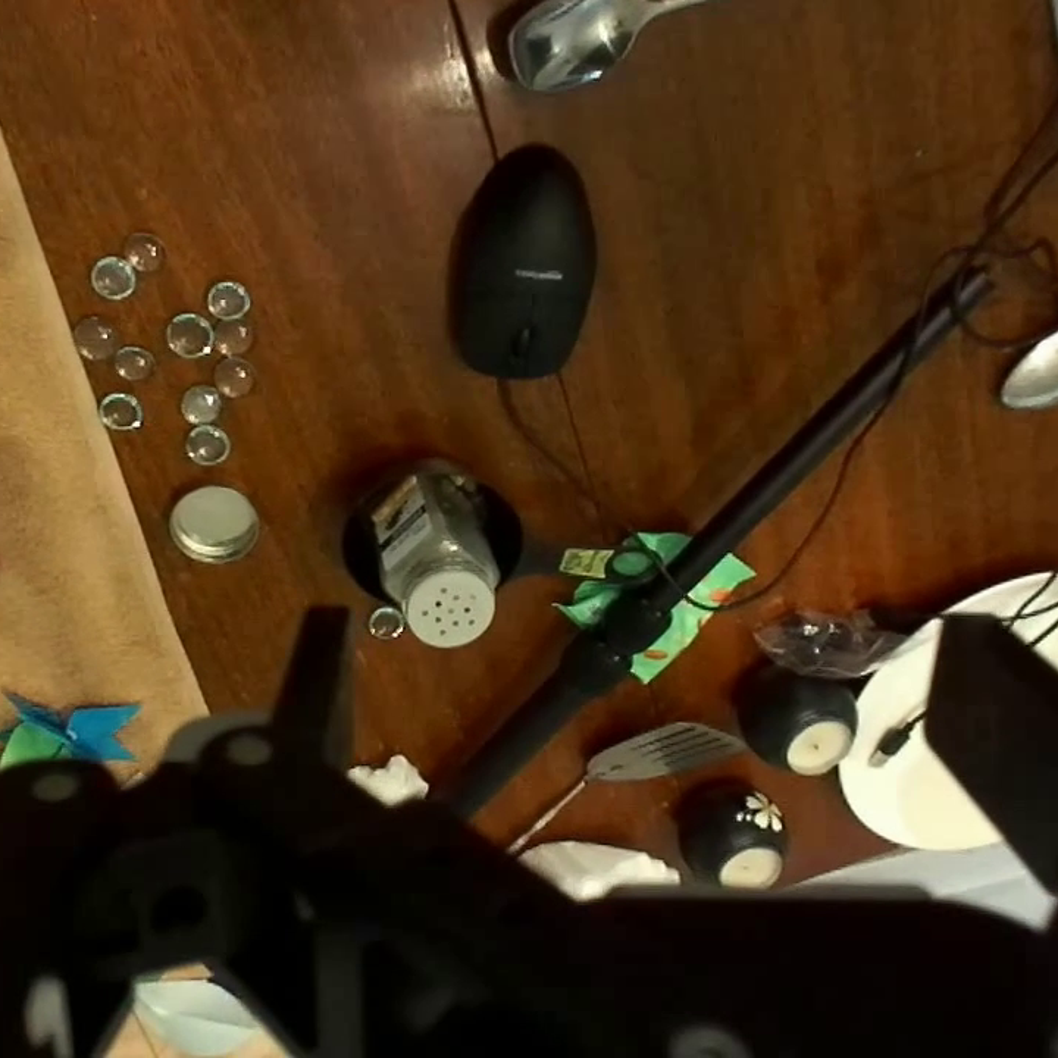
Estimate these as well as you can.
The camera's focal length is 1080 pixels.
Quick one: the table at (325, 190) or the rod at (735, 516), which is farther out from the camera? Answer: The rod
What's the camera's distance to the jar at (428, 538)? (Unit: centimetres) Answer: 49 cm
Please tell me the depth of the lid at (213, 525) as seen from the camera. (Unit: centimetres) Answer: 55 cm
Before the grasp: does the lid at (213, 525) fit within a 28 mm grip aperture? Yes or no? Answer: No
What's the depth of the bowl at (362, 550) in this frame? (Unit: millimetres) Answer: 543 mm
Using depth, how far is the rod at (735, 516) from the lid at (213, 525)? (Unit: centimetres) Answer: 27 cm
